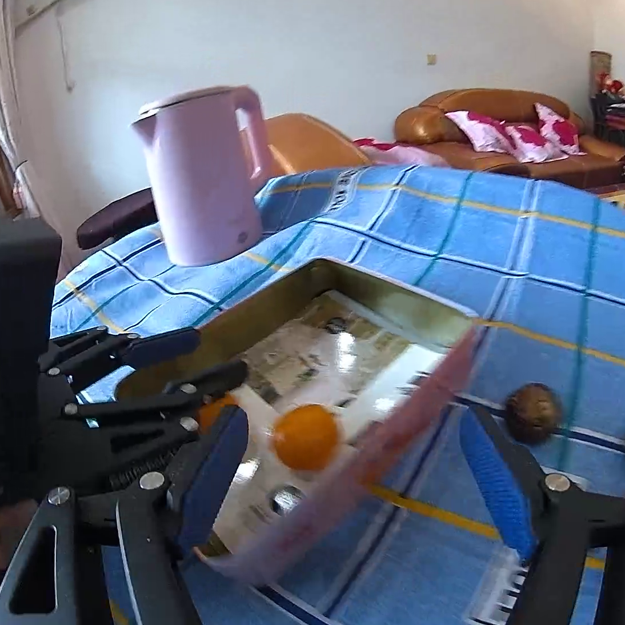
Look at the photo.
Starting at the camera, which would the arm touch after the longer straight move, the round dimpled orange at (305, 435) or the pink kettle? Answer: the pink kettle
In a copy of this image mirrored left-to-right, is the pink kettle to the left or right of the round dimpled orange at (305, 435)? Answer: right
Suppose a hand passes sideways just in front of the lens, blocking the round dimpled orange at (305, 435) later than the pink kettle. From which side, right or left, did it enter? Answer: left
Would a person facing the camera need to reach to their left to get the blue checked cloth at (600, 303)? Answer: yes
If both were the same real size, which would look smaller in the photo: the round dimpled orange at (305, 435) or the pink kettle? Answer: the pink kettle
